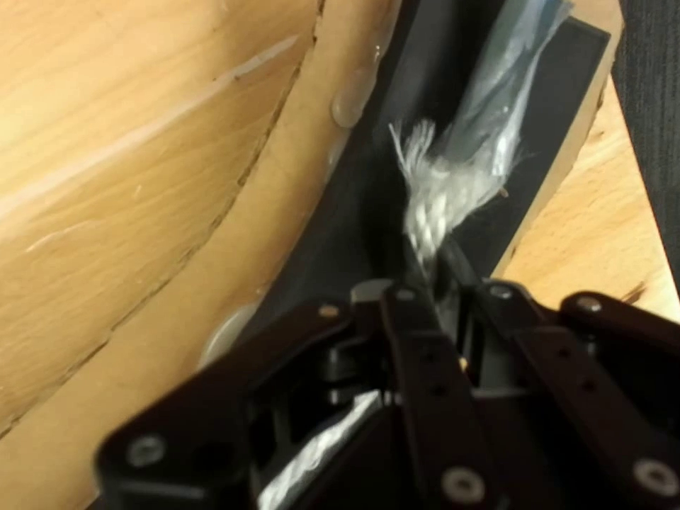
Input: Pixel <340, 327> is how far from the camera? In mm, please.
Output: 119
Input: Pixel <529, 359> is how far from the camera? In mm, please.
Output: 97
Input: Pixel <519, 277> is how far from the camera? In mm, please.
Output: 278
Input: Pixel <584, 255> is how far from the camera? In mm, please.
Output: 283
